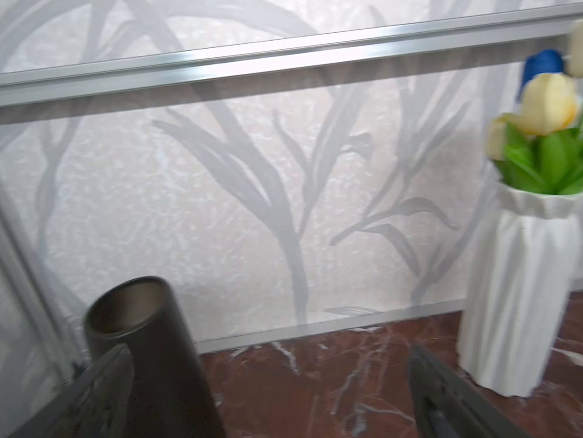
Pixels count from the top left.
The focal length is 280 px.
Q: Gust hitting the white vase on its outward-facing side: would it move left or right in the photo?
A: Left
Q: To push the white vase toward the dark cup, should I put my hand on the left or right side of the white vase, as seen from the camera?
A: Right
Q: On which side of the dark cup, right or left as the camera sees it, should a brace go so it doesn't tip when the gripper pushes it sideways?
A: Left
